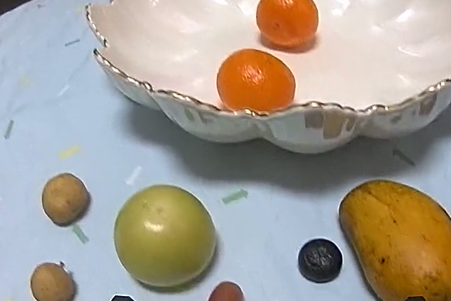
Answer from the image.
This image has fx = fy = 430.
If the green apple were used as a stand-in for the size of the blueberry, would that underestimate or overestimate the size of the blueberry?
overestimate

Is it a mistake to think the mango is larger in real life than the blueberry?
no

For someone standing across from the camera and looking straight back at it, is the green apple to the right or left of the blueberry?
right

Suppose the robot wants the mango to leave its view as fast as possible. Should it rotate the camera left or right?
left

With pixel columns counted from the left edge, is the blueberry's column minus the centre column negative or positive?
positive

